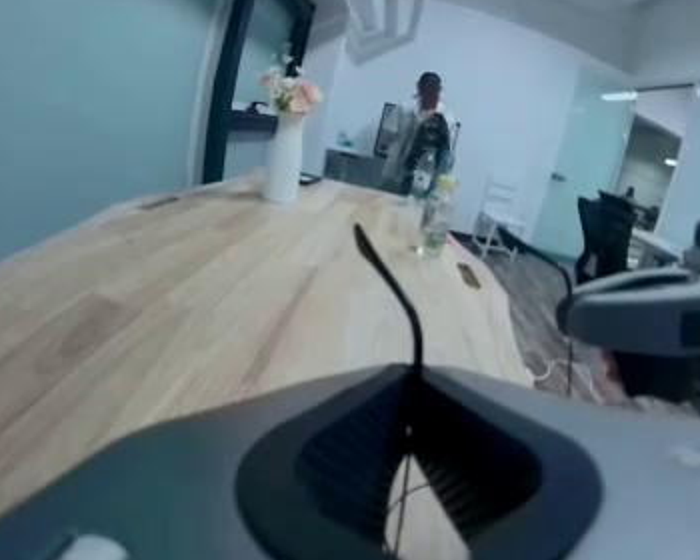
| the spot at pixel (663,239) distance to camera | 1.93 metres |
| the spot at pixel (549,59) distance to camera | 2.30 metres |
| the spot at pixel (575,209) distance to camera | 2.97 metres |
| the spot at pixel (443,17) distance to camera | 2.29 metres |
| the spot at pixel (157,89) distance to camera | 0.88 metres |
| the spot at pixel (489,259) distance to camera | 2.99 metres |
